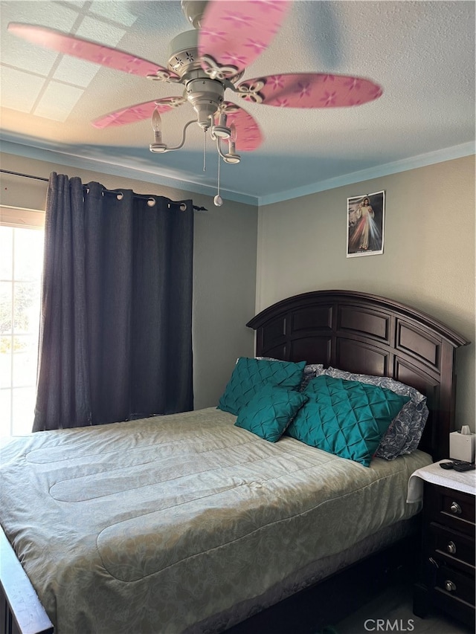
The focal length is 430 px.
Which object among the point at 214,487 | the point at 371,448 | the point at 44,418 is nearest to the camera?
the point at 214,487

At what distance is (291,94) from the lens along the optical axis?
151cm

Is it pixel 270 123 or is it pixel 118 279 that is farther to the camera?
pixel 118 279

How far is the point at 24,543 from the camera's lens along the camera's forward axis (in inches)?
57.0

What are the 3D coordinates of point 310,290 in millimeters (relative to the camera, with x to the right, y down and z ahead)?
(588, -217, 3521)

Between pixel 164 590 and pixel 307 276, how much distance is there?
102 inches

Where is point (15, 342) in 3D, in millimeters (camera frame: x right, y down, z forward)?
(-1480, 168, 2885)

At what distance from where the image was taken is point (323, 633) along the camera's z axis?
6.29 feet

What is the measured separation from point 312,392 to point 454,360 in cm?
84

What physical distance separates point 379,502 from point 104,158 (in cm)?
271

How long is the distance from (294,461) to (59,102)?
215 centimetres

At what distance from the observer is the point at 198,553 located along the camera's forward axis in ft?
4.99

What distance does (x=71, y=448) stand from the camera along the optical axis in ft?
7.57

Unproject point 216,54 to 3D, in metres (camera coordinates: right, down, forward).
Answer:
(-0.06, -0.74, 1.22)

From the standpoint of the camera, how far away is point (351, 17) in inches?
57.0

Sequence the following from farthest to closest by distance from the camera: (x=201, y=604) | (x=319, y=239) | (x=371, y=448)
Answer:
(x=319, y=239) > (x=371, y=448) > (x=201, y=604)

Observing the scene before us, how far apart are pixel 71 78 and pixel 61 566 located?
190 centimetres

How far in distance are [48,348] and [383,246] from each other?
2.34m

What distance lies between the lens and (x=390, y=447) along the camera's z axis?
7.72 feet

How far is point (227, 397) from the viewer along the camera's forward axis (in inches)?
128

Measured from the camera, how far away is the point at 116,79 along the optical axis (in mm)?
1899

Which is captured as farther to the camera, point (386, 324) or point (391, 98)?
point (386, 324)

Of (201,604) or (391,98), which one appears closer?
(201,604)
